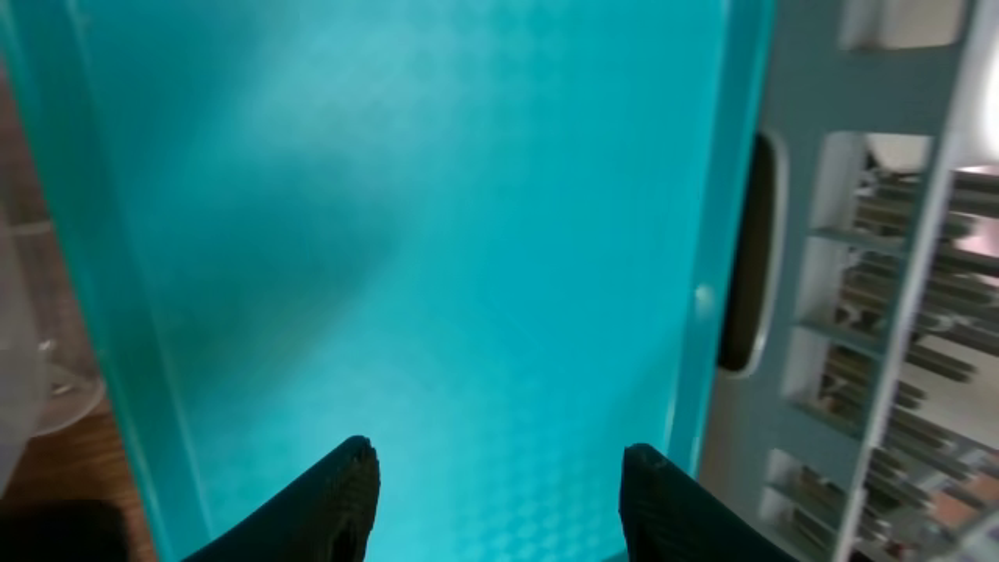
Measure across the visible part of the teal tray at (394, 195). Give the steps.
True size ≈ 30.4 cm
Opposite edges: (74, 281), (726, 281)
Size in the image = 726 - 74 = 652 px
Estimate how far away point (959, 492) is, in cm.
41.8
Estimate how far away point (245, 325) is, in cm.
20.4
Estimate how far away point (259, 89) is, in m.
0.180
